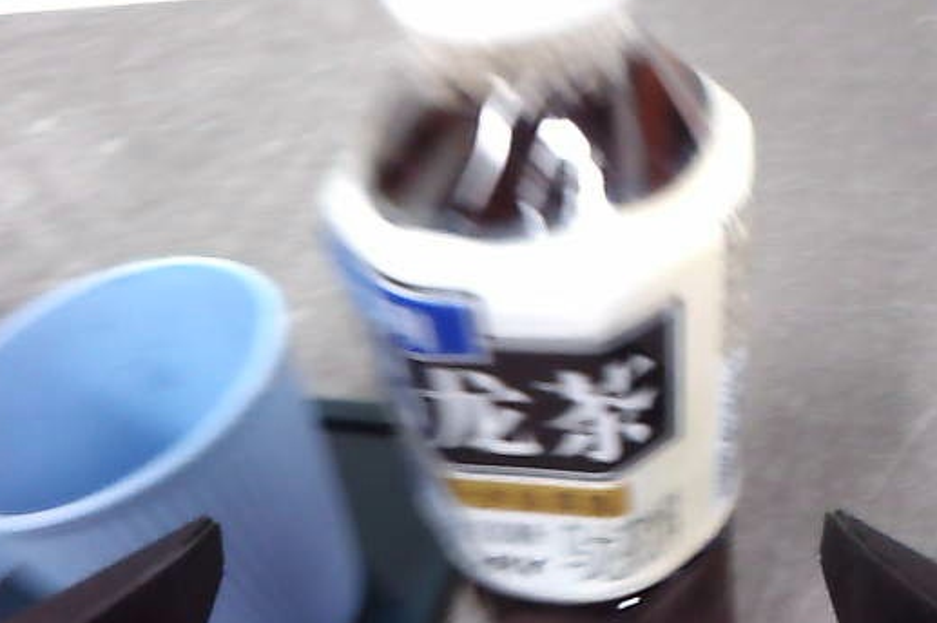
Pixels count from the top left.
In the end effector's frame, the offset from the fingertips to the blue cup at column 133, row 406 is 113 mm left, 30 mm down and 111 mm forward.
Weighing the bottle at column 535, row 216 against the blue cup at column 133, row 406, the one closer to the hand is the bottle.
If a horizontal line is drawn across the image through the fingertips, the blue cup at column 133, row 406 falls above it.
